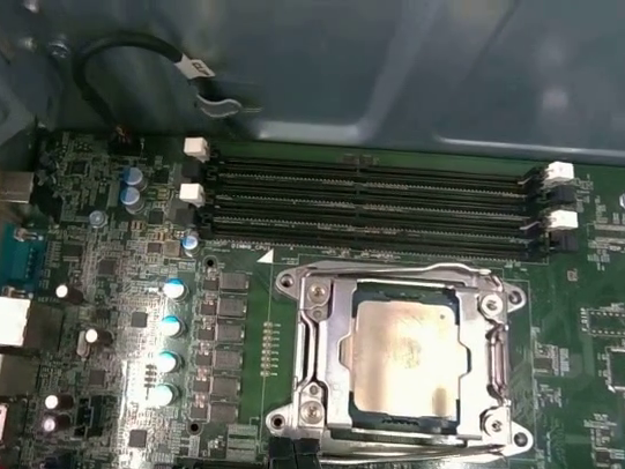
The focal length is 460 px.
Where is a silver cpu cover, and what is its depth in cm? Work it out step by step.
Position in the image: (402, 364)
Endpoints: (398, 455), (402, 267)
Size in pixels = √((402 − 398)² + (455 − 267)²) = 188 px
True size ≈ 7.4 cm
Depth = focal length × true size / size in pixels = 460 × 7.4 / 188 = 18.1 cm
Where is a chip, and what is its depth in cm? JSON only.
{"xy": [139, 436], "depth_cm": 17.6}
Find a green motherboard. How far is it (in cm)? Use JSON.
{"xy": [572, 335], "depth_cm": 18.5}
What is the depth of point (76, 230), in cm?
19.4
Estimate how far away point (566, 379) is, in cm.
18.1
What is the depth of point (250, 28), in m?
0.145
